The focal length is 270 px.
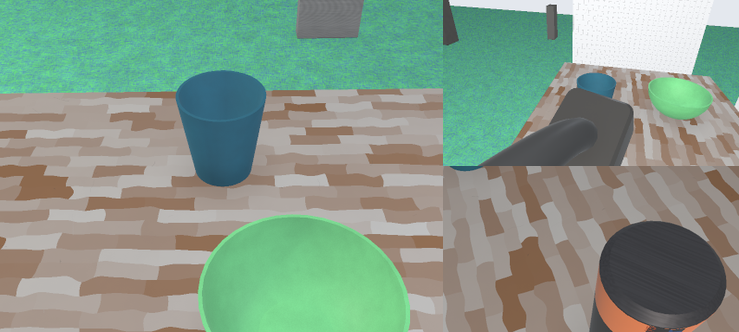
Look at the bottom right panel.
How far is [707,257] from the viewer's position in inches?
4.69

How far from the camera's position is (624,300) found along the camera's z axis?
0.107 meters

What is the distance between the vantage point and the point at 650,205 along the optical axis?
0.319m

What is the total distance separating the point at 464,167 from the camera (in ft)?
1.095

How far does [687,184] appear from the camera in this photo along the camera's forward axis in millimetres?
341

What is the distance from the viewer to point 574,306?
0.802 ft

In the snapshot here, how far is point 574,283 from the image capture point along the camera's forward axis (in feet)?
0.845

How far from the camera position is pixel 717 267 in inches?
4.58

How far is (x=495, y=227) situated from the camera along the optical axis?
0.957 feet
